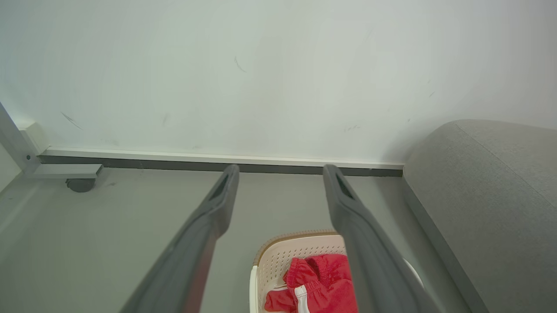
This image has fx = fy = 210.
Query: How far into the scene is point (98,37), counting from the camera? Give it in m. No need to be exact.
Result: Estimated at 0.45 m.
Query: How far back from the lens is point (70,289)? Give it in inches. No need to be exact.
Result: Roughly 16 in from the viewpoint.
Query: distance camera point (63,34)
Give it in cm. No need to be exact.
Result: Around 43 cm.
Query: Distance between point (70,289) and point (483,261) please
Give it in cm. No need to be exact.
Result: ~84 cm
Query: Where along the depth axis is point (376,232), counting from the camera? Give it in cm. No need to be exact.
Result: 8 cm or so.
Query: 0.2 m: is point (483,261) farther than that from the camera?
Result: Yes.
